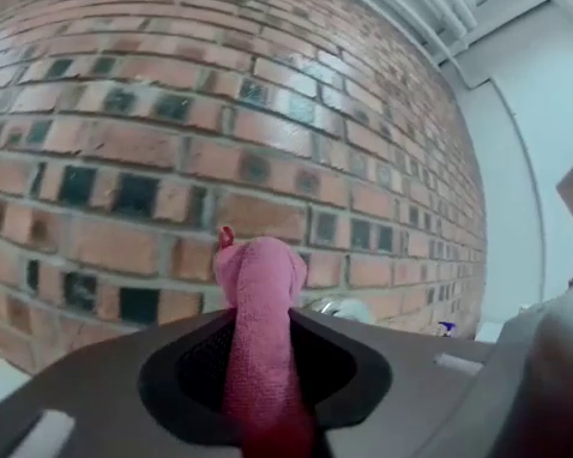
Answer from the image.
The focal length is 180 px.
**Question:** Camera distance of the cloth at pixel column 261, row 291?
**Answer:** Estimated at 0.095 m.

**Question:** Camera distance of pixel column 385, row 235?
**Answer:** Estimated at 0.319 m.

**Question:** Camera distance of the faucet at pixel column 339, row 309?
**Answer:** Estimated at 0.152 m.

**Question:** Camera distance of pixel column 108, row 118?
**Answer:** Estimated at 0.131 m.

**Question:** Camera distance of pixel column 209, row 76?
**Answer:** Estimated at 0.189 m.

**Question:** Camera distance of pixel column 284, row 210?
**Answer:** Estimated at 0.229 m.

